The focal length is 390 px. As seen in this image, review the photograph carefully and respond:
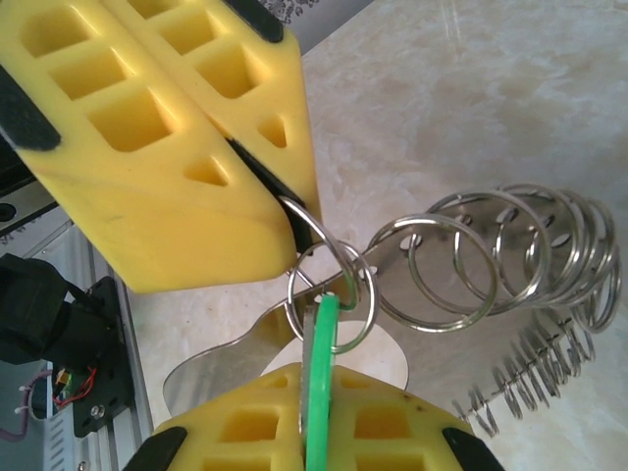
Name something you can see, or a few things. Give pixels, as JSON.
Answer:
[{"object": "silver split ring", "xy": [372, 301]}, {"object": "key", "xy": [320, 383]}]

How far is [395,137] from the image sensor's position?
44.1 centimetres

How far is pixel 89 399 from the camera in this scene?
0.407 meters

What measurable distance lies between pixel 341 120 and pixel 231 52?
45.2 cm

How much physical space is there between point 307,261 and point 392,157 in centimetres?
15.0

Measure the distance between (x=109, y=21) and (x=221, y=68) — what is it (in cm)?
2.1

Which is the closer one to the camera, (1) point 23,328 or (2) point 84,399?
(1) point 23,328

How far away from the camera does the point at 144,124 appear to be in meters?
0.063

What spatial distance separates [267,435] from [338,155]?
0.423 meters

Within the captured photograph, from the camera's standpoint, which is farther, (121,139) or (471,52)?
(471,52)

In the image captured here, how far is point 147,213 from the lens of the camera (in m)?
0.057

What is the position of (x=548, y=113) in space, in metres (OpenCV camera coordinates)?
(0.227, -0.123, 0.371)

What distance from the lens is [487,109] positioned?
407 millimetres

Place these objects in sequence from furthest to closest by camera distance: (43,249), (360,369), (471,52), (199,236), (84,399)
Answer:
(43,249) > (471,52) > (84,399) > (360,369) > (199,236)

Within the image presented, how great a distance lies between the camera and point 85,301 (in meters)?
0.460

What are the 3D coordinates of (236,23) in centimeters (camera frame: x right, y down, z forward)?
(-1.5, -4.1, 7.3)

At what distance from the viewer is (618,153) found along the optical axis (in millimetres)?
320

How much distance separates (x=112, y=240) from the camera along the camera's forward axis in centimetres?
6.0
